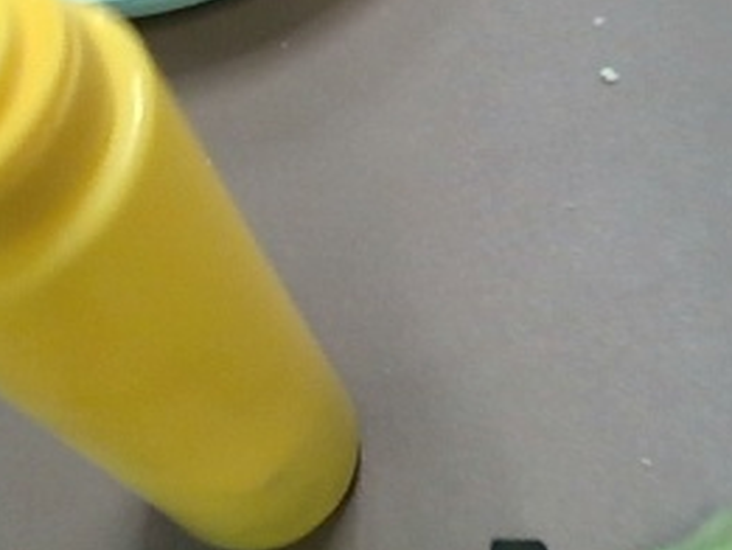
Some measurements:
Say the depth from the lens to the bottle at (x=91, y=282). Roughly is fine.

132 mm.

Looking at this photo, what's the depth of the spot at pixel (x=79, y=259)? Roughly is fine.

128 mm.

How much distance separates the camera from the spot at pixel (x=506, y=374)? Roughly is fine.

249 mm.

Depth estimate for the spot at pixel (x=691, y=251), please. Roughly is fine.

254 mm.

